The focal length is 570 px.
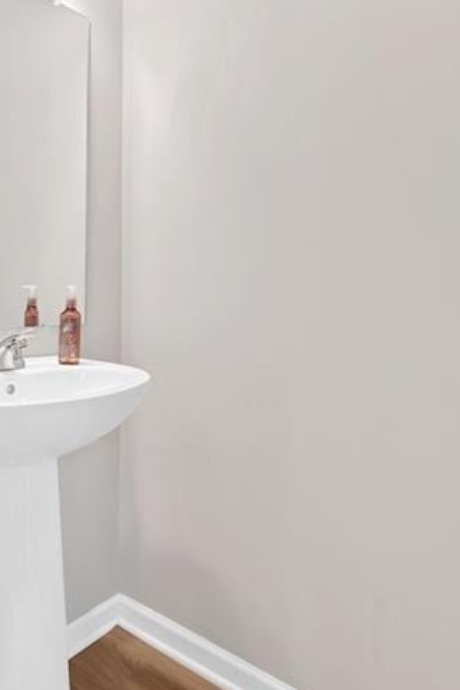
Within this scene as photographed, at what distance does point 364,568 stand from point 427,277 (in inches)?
26.1

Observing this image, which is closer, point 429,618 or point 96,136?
point 429,618

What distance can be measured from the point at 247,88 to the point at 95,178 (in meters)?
0.53

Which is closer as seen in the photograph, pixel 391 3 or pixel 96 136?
pixel 391 3

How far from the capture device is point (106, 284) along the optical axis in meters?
1.73

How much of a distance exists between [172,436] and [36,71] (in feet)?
3.57

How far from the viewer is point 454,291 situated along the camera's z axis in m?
1.17

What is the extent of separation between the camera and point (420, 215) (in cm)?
119

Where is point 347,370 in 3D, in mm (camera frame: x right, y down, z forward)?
(266, 55, 1324)

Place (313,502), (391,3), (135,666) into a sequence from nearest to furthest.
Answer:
(391,3), (313,502), (135,666)

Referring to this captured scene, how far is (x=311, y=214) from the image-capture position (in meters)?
1.34

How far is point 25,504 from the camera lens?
46.9 inches

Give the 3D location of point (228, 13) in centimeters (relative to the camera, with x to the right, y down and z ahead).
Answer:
(0, -87, 143)

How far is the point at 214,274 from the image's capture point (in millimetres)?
1536

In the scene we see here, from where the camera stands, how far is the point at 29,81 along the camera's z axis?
1.44m

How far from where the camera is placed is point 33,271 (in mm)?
1500

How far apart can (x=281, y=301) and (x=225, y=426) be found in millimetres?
380

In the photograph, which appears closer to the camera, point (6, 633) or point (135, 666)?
point (6, 633)

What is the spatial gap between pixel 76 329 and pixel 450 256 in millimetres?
939

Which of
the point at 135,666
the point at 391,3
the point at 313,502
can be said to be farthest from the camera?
the point at 135,666

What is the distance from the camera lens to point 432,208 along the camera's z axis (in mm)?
1174

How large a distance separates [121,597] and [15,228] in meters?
1.18

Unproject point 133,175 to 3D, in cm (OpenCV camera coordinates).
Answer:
(-30, -52, 171)
